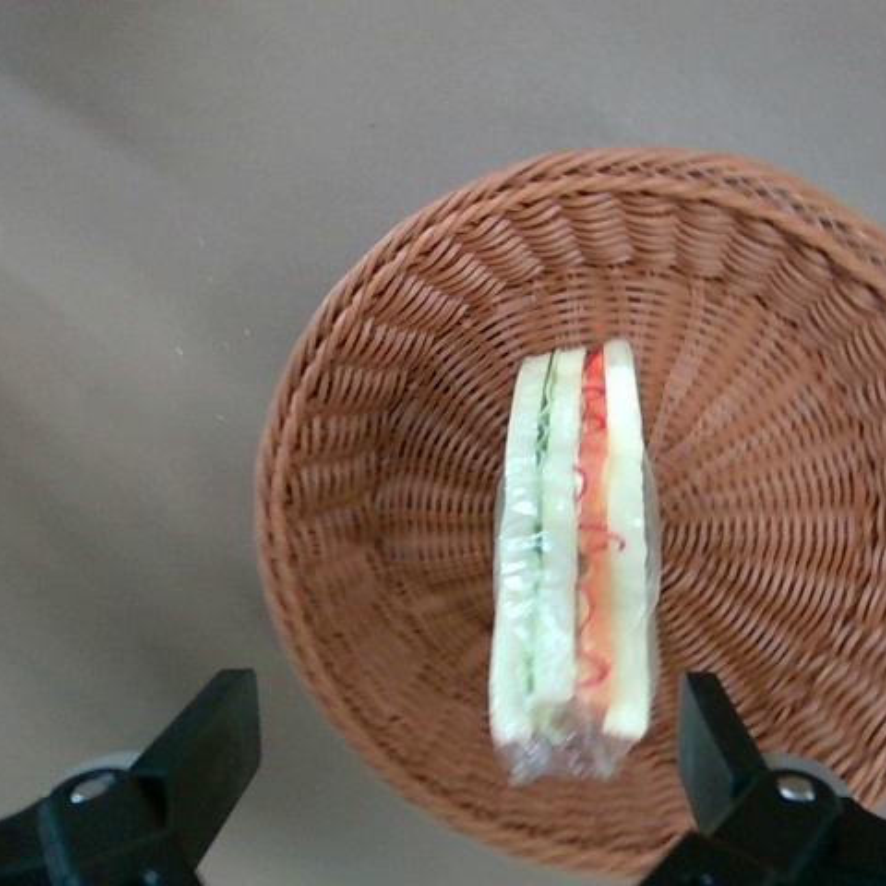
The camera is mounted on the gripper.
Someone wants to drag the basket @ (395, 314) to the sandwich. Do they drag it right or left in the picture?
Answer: Right
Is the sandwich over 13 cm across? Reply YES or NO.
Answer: NO
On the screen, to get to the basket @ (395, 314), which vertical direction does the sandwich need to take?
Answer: Up
